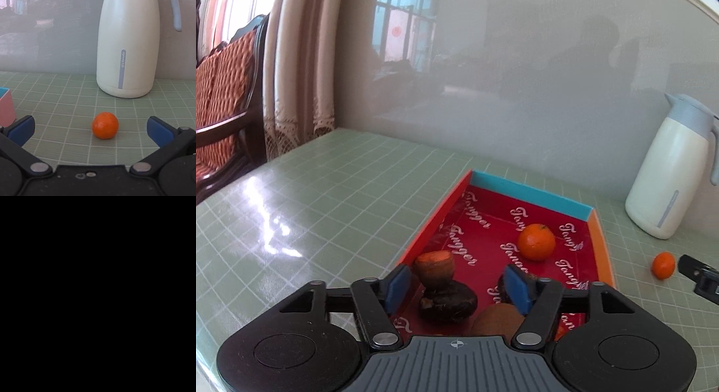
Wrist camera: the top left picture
(1) To grasp the small orange near <105, 124>, what opening width is needed? Answer in m. Number only.
Solution: 0.038
(2) So how far is the box near <1, 104> from the cream jug near <128, 34>? Answer in m. Number only.
Solution: 0.235
(3) Out of the small orange near <105, 124> and the cream jug near <128, 34>, which is closer in?
Solution: small orange
